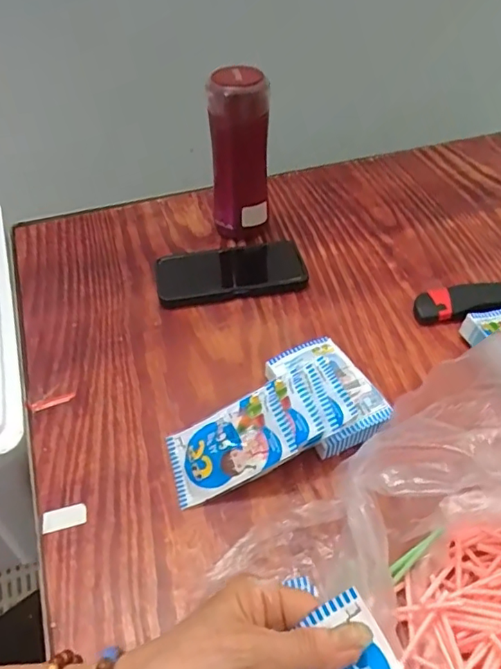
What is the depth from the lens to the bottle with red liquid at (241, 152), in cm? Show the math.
Edges: (238, 65), (238, 241)
Actual size parallel to the image plane ≈ 20.4 cm
Size in the image = 241 − 65 = 176 px
Focal length ≈ 530 px
Distance from the camera = focal length × actual size ÷ size in the image = 530 × 20.4 ÷ 176 = 61.4 cm
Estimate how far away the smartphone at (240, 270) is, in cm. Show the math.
Edges: (155, 283), (304, 262)
Actual size parallel to the image plane ≈ 17.1 cm
Size in the image = √((304 − 155)² + (283 − 262)²) = 150 px
Distance from the camera = focal length × actual size ÷ size in the image = 530 × 17.1 ÷ 150 = 60.4 cm
